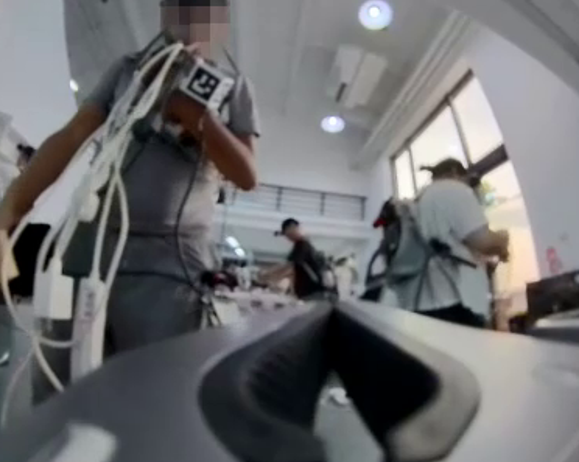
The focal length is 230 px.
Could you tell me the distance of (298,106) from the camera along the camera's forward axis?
615.3 centimetres

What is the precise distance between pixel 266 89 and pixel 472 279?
21.949 ft

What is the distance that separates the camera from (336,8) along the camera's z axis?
3269 millimetres

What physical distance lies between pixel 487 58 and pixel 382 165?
379.2cm

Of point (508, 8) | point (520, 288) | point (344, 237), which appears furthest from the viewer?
point (344, 237)

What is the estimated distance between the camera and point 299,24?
371.5 cm

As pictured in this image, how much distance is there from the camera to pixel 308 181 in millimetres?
6529

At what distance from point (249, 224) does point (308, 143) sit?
116.62 inches

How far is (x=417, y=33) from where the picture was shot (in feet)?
10.647

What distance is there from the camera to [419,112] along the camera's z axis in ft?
13.200

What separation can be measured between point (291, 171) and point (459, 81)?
187.11 inches

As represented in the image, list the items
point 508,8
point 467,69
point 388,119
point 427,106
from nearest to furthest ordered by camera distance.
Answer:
point 508,8, point 467,69, point 427,106, point 388,119

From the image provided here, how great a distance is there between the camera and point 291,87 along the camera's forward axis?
5.403 metres

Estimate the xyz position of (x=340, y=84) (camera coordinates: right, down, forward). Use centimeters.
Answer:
(96.7, -297.1, 406.8)

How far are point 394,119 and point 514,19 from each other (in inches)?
164.22

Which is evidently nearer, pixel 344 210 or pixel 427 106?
pixel 427 106

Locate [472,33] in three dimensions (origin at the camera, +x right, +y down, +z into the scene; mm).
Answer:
(2898, -3145, 2200)

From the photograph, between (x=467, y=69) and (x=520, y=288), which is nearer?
(x=520, y=288)

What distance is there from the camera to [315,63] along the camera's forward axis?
15.357 feet

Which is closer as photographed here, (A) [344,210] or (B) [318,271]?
(B) [318,271]

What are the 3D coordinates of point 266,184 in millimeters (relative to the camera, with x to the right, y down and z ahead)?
(-644, -1280, 6422)

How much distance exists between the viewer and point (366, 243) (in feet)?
20.482

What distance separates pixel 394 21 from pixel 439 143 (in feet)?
9.020
